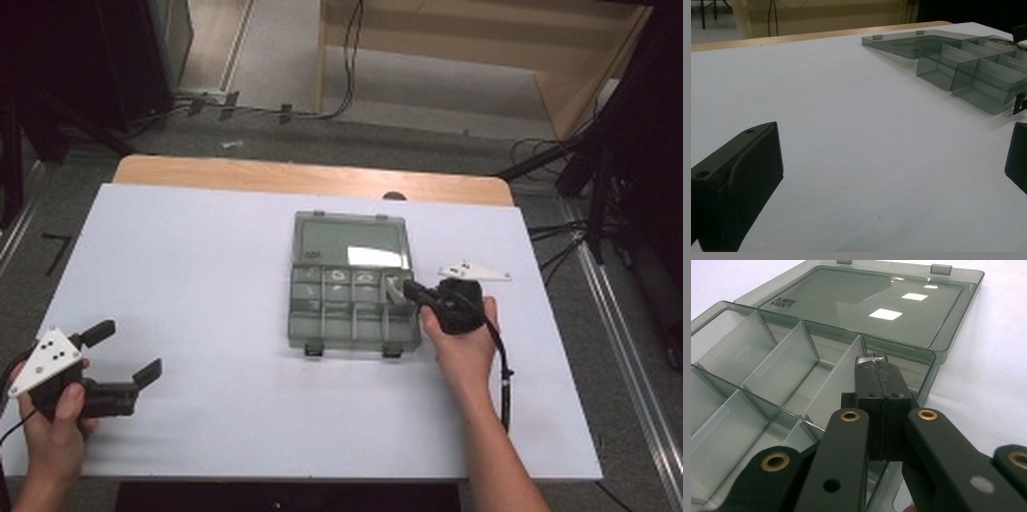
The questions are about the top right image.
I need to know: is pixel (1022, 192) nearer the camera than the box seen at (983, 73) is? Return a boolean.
True

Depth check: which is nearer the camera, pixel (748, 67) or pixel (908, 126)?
Pixel (908, 126).

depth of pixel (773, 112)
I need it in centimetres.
23.5 cm.

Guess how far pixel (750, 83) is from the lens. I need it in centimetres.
27.9 cm.

